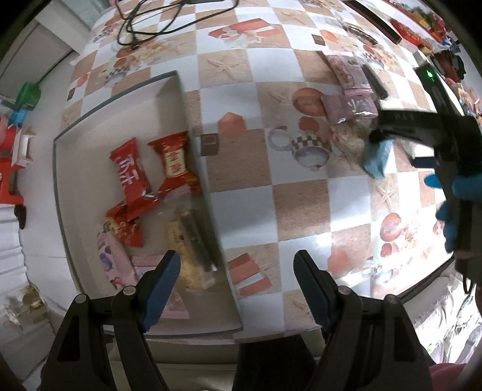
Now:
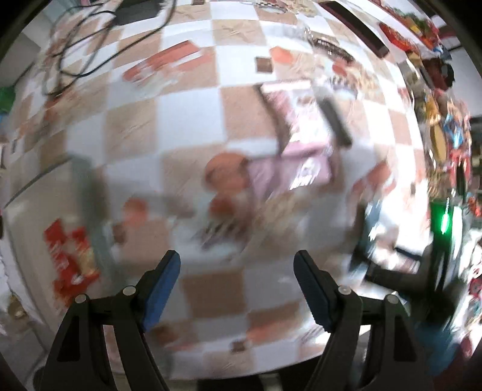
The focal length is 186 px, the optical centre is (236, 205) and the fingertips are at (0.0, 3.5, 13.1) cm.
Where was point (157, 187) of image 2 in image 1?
[253, 106]
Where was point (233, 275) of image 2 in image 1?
[321, 182]
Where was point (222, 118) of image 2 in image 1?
[298, 68]
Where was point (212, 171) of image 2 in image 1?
[298, 100]
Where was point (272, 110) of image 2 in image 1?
[332, 67]
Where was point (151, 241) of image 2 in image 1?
[247, 147]
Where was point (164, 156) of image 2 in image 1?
[258, 86]
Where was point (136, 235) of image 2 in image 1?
[233, 142]
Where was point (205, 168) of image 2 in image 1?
[292, 97]
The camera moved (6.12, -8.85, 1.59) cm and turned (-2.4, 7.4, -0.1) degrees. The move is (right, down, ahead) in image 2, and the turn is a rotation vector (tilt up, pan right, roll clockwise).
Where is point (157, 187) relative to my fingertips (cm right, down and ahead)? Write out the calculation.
In image 1: (253, 106)
Lens distortion: too large to triangulate
Estimated depth ≈ 14.2 cm
Right of the camera ≈ -6.5 cm
Down from the camera ≈ -1.4 cm
Offset = (right, down, depth) − fingertips = (-6.5, -1.4, 14.2) − (0.0, 3.5, 13.1) = (-6.5, -4.9, 1.1) cm
Between the fingers? no
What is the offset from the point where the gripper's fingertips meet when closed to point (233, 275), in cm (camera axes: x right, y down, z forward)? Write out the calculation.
In image 1: (321, 182)
Lens distortion: small
Without the rotation = (321, 182) rotated by (2.4, -7.4, 0.1) degrees = (294, 175)
Disparity in y = 175 − 275 = -100 px
Pixels from centre = 175 − 205 = -30 px
Depth = (focal length × move down − pixels from centre × move ahead) / disparity = (186 × (-8.85) − (-30) × 1.59) / (-100) = (-1646.1 − (-47.7)) / (-100) = -1598.4 / (-100) = 16.0 cm
Right of the camera ≈ -0.3 cm
Down from the camera ≈ 6.4 cm
Offset = (right, down, depth) − fingertips = (-0.3, 6.4, 16.0) − (0.0, 3.5, 13.1) = (-0.3, 2.9, 2.9) cm
Between the fingers? no
